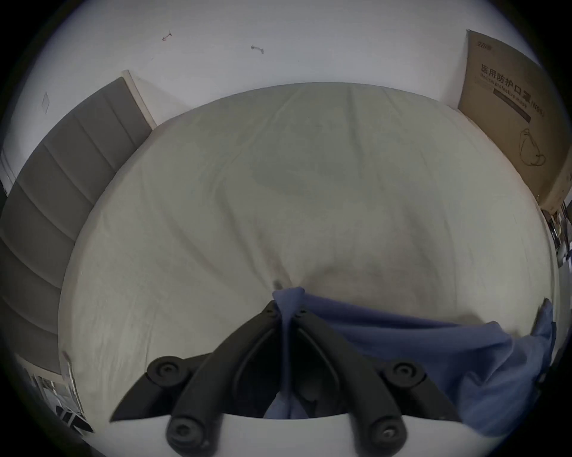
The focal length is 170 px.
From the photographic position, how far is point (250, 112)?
32.3cm

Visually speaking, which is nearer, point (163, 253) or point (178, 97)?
point (163, 253)

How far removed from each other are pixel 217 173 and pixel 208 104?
552 millimetres

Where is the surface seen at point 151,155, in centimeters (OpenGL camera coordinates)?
(-35.2, 19.4, -32.4)

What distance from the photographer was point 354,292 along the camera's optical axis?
0.352ft

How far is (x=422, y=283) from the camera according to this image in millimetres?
99

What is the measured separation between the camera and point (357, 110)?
0.881 ft

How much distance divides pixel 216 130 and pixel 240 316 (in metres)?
0.35

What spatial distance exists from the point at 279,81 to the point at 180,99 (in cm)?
45.2

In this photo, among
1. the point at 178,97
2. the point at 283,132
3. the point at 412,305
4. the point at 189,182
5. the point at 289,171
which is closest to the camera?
the point at 412,305

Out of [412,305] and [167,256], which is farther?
[167,256]

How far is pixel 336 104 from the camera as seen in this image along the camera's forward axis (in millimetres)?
294

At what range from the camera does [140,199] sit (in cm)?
21.7

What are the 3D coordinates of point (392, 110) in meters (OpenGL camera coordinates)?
(0.237, 0.266, -0.268)

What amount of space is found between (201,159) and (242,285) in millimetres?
215

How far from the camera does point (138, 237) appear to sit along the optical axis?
0.17 m

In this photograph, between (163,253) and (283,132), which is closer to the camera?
(163,253)

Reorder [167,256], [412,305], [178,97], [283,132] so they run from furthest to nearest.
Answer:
1. [178,97]
2. [283,132]
3. [167,256]
4. [412,305]

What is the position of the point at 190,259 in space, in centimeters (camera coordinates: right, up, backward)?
(-8.9, -2.8, -14.0)

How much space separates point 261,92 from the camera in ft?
1.47

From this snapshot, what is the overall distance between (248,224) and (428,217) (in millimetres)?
175

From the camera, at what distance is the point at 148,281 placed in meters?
0.13

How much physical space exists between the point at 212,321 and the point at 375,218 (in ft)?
0.52
